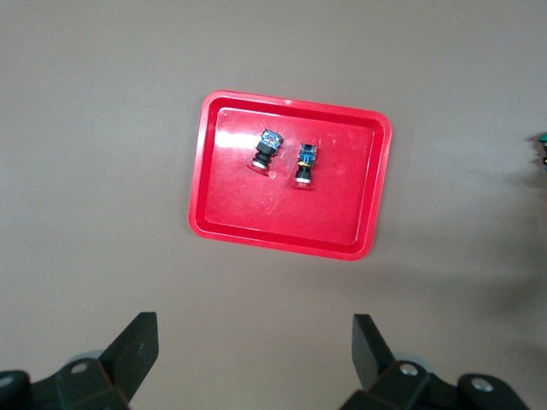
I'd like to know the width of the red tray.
33.4cm

